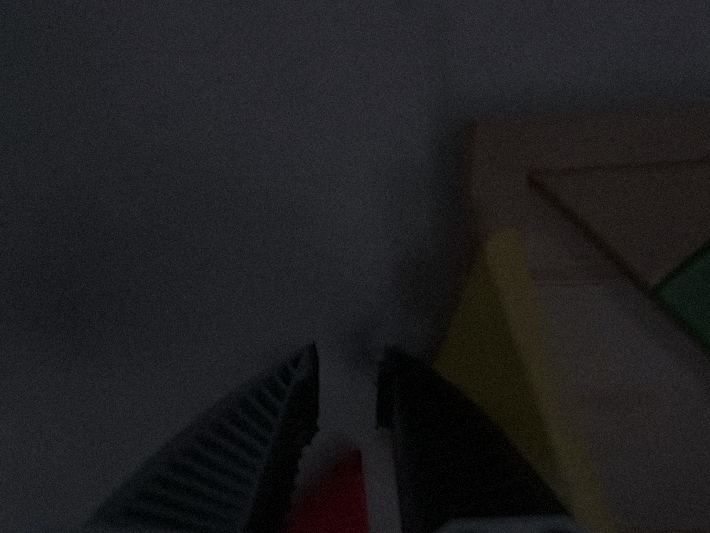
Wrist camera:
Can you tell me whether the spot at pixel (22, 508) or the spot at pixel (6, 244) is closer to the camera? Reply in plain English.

Should be the spot at pixel (6, 244).

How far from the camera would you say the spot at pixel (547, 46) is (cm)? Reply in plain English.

Estimated at 9.5 cm.

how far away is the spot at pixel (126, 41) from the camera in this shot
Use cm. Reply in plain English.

Depth: 9.4 cm.

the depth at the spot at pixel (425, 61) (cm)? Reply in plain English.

It's about 9.6 cm away.

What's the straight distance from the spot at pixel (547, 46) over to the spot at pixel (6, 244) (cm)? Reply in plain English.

That's roughly 10.9 cm.

